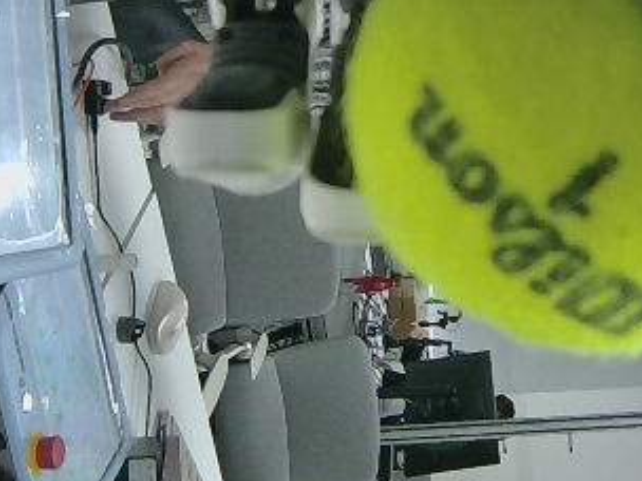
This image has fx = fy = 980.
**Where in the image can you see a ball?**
<556, 108>

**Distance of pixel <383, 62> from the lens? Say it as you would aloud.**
one hundred one millimetres

